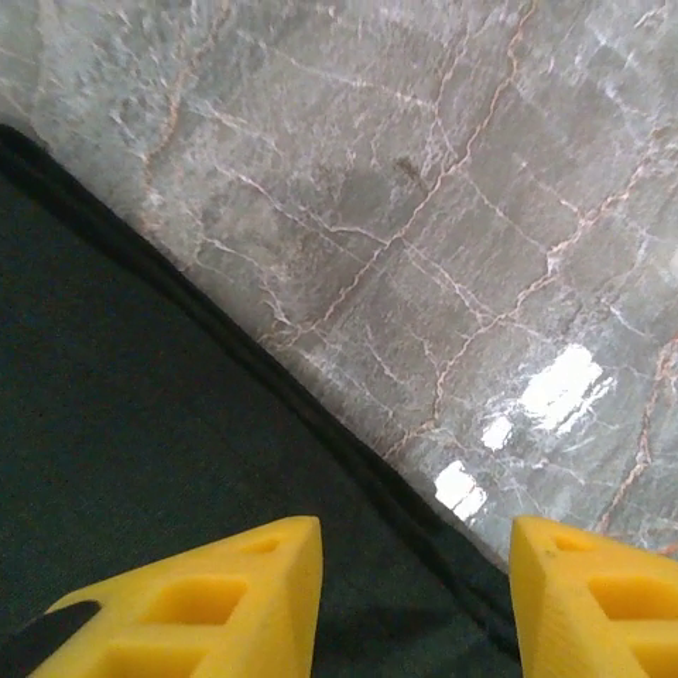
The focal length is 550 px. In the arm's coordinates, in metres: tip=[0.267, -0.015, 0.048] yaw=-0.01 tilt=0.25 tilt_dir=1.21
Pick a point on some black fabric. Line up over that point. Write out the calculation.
Black fabric: pixel (132, 434)
Where the gripper would land: (402, 446)
Gap right in the picture ≈ -0.061 m
Gap up in the picture ≈ 0.005 m
Picture right, in the arm's axes = (cos(yaw), sin(yaw)) = (cos(-0.01), sin(-0.01)) = (1.000, -0.010)
Picture up, in the arm's axes = (-sin(yaw), cos(yaw)) = (0.010, 1.000)
Move = gap right × picture right + gap up × picture up = -0.061 × (1.000, -0.010) + 0.005 × (0.010, 1.000) = (-0.061, 0.006) m
Goal = tip + move = (0.267, -0.015) + (-0.061, 0.006) = (0.206, -0.009) m
Distance to move = √((-0.061)² + 0.006²) = 0.061 m
Lined up already (within 0.02 m)? 0.061 ≥ 0.02, so no
